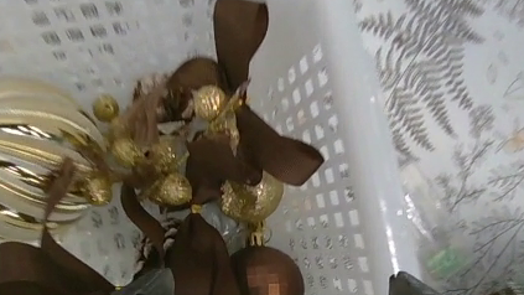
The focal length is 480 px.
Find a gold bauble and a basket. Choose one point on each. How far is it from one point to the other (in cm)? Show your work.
Gold bauble: at (243, 202), depth: about 25.3 cm
Basket: at (83, 10), depth: about 20.4 cm
Offset across the image: about 10.3 cm
Depth offset = 25.3 - 20.4 = 4.9 cm
Distance = sqrt(offset across the image^2 + depth offset^2) = sqrt(10.3^2 + 4.9^2) = 11.4 cm
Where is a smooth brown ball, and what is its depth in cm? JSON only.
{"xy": [268, 275], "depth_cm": 24.4}
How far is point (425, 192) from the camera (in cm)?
31.0
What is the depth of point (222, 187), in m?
0.252
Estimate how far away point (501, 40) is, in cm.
32.0
